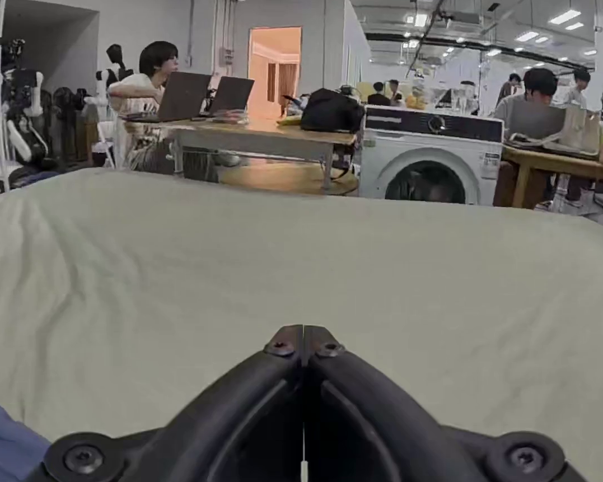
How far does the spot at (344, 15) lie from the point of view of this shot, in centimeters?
493.2 cm
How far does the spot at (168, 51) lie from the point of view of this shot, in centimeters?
150.4 cm
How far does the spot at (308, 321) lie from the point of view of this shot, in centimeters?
40.9 cm
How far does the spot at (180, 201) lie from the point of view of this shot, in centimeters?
82.5 cm
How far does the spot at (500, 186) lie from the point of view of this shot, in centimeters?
119.1 cm
